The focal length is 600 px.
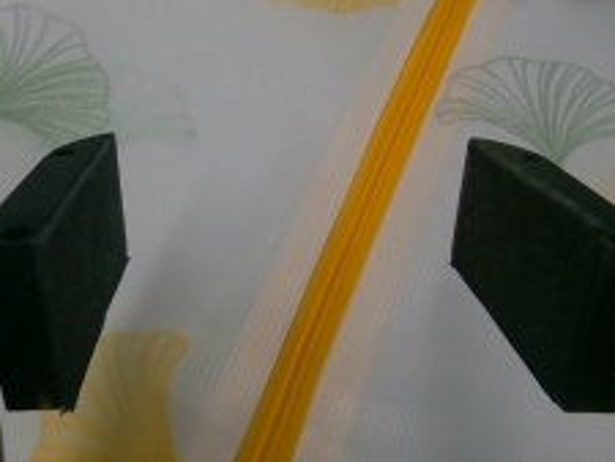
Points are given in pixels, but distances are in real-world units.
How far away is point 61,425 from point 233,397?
0.112 feet

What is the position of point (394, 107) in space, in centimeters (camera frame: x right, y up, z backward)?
(2.2, 3.2, -15.6)

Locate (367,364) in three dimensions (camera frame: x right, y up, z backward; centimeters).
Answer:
(1.2, -2.8, -13.0)

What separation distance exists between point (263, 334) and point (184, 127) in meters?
0.054

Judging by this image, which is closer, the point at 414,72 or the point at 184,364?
the point at 184,364

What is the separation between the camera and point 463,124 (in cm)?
15.8

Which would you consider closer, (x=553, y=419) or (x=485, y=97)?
(x=553, y=419)

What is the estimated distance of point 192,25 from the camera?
0.508 feet

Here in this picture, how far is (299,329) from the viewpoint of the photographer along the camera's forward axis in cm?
13.0

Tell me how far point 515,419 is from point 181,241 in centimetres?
8.1

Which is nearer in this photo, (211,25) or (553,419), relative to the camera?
(553,419)

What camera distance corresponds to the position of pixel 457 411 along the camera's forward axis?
130 millimetres

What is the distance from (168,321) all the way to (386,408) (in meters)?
0.049

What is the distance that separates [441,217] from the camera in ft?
0.483

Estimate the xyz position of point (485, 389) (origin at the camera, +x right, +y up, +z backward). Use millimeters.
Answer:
(37, -34, -133)

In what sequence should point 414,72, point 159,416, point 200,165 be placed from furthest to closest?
point 414,72
point 200,165
point 159,416

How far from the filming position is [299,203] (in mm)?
141

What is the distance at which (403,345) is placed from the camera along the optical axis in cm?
13.3

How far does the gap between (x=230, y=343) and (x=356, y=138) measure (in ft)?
0.199

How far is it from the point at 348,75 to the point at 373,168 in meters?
0.028

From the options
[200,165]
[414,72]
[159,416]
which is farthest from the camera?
[414,72]

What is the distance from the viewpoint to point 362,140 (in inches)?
5.93

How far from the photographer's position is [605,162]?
16.4 centimetres
